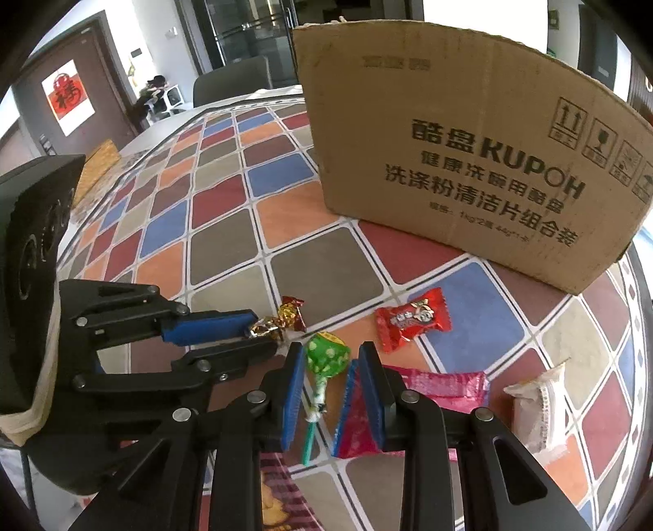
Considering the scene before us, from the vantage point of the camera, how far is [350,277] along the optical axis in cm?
17.2

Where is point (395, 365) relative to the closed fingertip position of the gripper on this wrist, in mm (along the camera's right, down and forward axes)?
(36, 12, 6)

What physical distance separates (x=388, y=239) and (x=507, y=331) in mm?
109

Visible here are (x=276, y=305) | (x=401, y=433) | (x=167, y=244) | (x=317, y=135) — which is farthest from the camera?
(x=167, y=244)

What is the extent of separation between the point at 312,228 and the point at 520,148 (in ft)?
0.53

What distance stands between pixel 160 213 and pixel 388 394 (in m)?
0.33

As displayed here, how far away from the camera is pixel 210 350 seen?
11.0 cm

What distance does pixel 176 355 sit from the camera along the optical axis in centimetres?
15.6

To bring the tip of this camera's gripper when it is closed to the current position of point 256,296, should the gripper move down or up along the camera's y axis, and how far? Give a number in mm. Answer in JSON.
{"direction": "up", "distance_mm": 26}

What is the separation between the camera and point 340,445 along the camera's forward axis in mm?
109

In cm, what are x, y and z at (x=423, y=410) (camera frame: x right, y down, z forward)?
(2.9, 4.0, 6.7)

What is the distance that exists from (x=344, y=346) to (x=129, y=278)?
24.2 centimetres

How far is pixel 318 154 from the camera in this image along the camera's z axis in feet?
0.51

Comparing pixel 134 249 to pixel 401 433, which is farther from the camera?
pixel 134 249

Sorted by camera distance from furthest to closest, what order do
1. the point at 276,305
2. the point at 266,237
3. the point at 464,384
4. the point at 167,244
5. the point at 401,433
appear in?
the point at 167,244 → the point at 266,237 → the point at 276,305 → the point at 464,384 → the point at 401,433

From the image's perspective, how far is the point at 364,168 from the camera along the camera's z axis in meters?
0.15

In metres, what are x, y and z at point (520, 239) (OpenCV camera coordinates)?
(0.123, -0.027, 0.127)

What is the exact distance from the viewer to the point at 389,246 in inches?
7.14

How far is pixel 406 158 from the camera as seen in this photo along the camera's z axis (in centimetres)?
12.8

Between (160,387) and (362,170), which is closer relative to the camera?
(160,387)

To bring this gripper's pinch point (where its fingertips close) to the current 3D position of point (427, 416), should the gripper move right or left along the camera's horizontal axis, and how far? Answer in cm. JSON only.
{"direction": "right", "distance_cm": 2.9}

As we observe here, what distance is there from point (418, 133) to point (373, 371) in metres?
0.12

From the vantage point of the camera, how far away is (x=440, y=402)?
106mm

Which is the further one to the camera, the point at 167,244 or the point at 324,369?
the point at 167,244

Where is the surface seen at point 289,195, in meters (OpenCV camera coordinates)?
(-0.039, -0.083, 0.231)

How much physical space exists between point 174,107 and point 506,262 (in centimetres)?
228.0

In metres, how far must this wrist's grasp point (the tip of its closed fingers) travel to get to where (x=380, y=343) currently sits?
0.03
